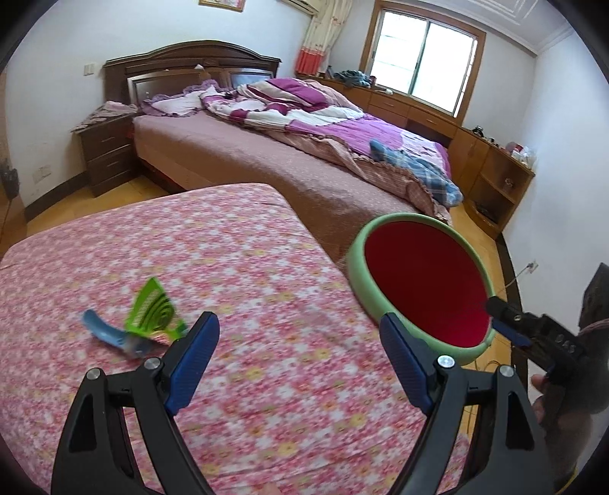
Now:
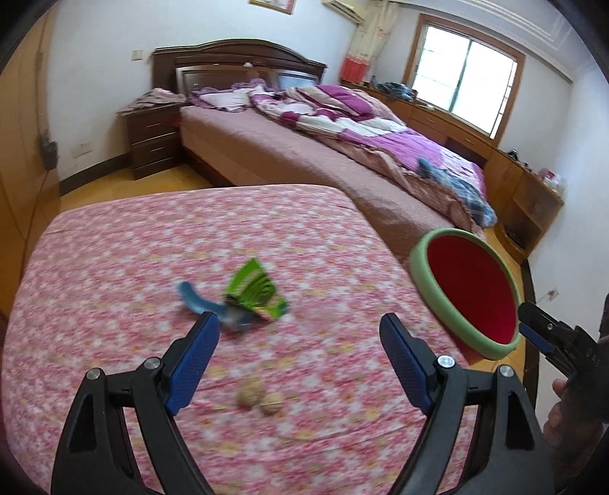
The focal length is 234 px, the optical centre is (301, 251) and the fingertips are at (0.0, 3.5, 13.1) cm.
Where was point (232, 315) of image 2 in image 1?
[129, 342]
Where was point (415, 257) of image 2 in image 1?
[352, 253]
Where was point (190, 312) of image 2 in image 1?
[99, 339]
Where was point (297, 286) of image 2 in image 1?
[201, 304]
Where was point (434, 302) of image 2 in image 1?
[372, 306]
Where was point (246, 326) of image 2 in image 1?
[142, 352]
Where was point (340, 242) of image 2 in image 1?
[259, 246]
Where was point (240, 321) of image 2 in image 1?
[136, 348]
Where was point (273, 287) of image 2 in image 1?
[172, 307]
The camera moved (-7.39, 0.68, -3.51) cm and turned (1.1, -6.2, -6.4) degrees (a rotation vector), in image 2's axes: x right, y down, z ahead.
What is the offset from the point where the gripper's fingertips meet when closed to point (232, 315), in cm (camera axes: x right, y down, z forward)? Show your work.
In image 1: (129, 342)
Lens distortion: too large to triangulate
Depth ≈ 19.6 cm
Right of the camera ≈ -6.1 cm
Down from the camera ≈ 5.7 cm
Offset = (right, down, depth) − fingertips = (-6.1, 5.7, 19.6) − (0.0, 3.5, 13.1) = (-6.1, 2.2, 6.5) cm
Between the fingers? no
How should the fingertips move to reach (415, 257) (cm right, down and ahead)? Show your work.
In image 1: (352, 253)
Lens distortion: too large to triangulate
Depth ≈ 30.8 cm
Right of the camera ≈ 16.4 cm
Down from the camera ≈ 0.9 cm
Offset = (right, down, depth) − fingertips = (16.4, 0.9, 30.8) − (0.0, 3.5, 13.1) = (16.4, -2.6, 17.7) cm
Between the fingers? no
